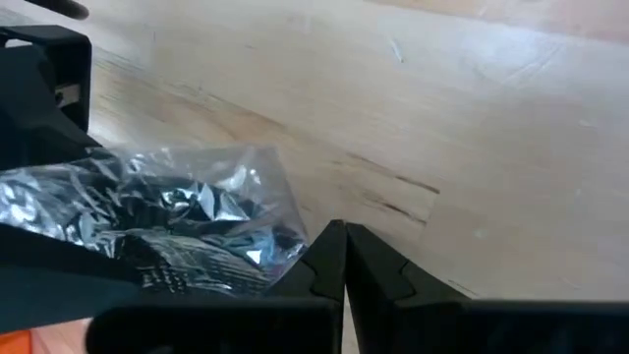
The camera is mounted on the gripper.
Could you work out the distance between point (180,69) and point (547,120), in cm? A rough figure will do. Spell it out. thirteen centimetres
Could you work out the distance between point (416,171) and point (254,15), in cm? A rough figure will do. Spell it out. eight centimetres
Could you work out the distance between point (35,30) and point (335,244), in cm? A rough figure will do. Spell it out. fifteen centimetres
